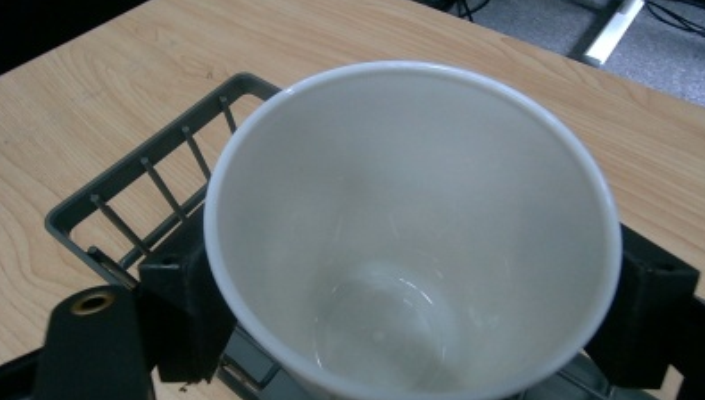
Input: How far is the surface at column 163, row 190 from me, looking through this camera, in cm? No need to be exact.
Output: 15 centimetres.
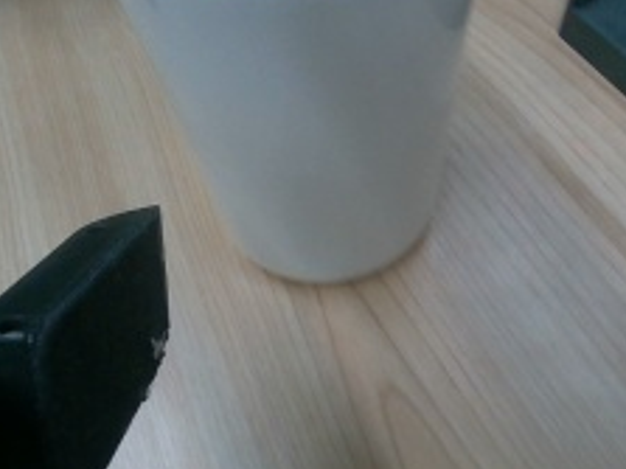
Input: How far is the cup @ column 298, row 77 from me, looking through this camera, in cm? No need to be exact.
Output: 10 centimetres.
